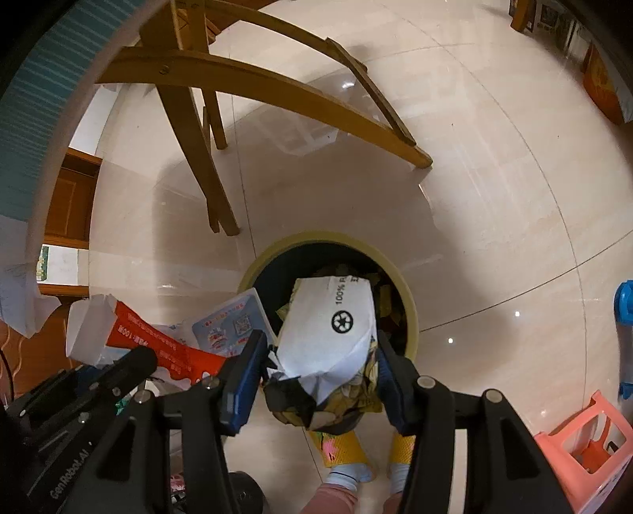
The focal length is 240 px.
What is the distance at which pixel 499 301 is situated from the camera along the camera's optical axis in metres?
0.39

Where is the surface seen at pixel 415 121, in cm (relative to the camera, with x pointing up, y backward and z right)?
(36.4, -46.8, 23.8)

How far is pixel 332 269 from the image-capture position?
386 millimetres

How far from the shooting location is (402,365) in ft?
0.28

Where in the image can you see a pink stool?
(585, 446)

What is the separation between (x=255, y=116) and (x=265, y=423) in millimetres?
919

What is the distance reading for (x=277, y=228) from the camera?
57.5 centimetres

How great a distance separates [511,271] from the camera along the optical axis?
0.38 m

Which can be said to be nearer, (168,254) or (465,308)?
(465,308)

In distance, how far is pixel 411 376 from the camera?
7.9 cm

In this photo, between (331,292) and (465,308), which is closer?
(331,292)

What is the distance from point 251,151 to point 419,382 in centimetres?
71.6

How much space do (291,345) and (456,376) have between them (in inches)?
18.61

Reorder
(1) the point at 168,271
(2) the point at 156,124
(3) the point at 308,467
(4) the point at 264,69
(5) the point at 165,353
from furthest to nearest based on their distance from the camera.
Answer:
(2) the point at 156,124 > (1) the point at 168,271 > (3) the point at 308,467 > (4) the point at 264,69 > (5) the point at 165,353

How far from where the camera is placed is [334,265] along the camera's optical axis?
0.38m

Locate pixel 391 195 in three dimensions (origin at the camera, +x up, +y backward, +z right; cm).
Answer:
(16.3, -48.2, 15.9)

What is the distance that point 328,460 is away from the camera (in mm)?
403

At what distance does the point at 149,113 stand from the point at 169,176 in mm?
828

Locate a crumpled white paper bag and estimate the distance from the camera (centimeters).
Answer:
[336,320], 8.4 centimeters
